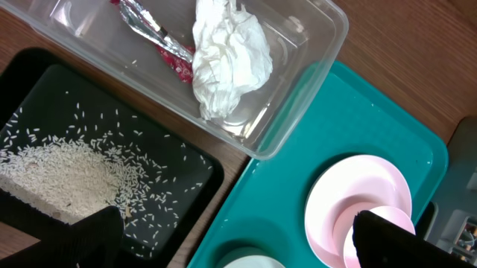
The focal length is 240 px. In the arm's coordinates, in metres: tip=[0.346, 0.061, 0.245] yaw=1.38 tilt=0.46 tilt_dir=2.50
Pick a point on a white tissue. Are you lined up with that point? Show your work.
White tissue: at (232, 67)
Where the gripper would land: (202, 150)
Error right in the picture ≈ 0.034 m
Error up in the picture ≈ 0.106 m
Picture right, in the arm's axes = (cos(yaw), sin(yaw)) = (cos(1.38), sin(1.38)) = (0.190, 0.982)
Picture up, in the arm's axes = (-sin(yaw), cos(yaw)) = (-0.982, 0.190)
Move = error right * picture right + error up * picture up = 0.034 * (0.190, 0.982) + 0.106 * (-0.982, 0.190) = (-0.098, 0.054) m
New position = tip + move = (0.346, 0.061) + (-0.098, 0.054) = (0.248, 0.115) m
Distance to move = sqrt((-0.098)^2 + 0.054^2) = 0.112 m
Lined up (within 0.02 m)? 0.112 >= 0.02, so no
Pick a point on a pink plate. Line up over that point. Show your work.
Pink plate: at (363, 179)
Where the gripper would land: (202, 150)
Error right in the picture ≈ 0.253 m
Error up in the picture ≈ -0.050 m
Picture right, in the arm's axes = (cos(yaw), sin(yaw)) = (cos(1.38), sin(1.38)) = (0.190, 0.982)
Picture up, in the arm's axes = (-sin(yaw), cos(yaw)) = (-0.982, 0.190)
Move = error right * picture right + error up * picture up = 0.253 * (0.190, 0.982) + (-0.050) * (-0.982, 0.190) = (0.097, 0.239) m
New position = tip + move = (0.346, 0.061) + (0.097, 0.239) = (0.443, 0.300) m
Distance to move = sqrt(0.097^2 + 0.239^2) = 0.258 m
Lined up before the move (within 0.02 m)? 0.258 >= 0.02, so no
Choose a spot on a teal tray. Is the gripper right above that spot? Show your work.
Teal tray: at (353, 123)
Where the gripper would land: (202, 150)
Error right in the picture ≈ 0.238 m
Error up in the picture ≈ 0.038 m
Picture right, in the arm's axes = (cos(yaw), sin(yaw)) = (cos(1.38), sin(1.38)) = (0.190, 0.982)
Picture up, in the arm's axes = (-sin(yaw), cos(yaw)) = (-0.982, 0.190)
Move = error right * picture right + error up * picture up = 0.238 * (0.190, 0.982) + 0.038 * (-0.982, 0.190) = (0.008, 0.241) m
New position = tip + move = (0.346, 0.061) + (0.008, 0.241) = (0.354, 0.302) m
Distance to move = sqrt(0.008^2 + 0.241^2) = 0.241 m
Lined up (within 0.02 m)? 0.241 >= 0.02, so no
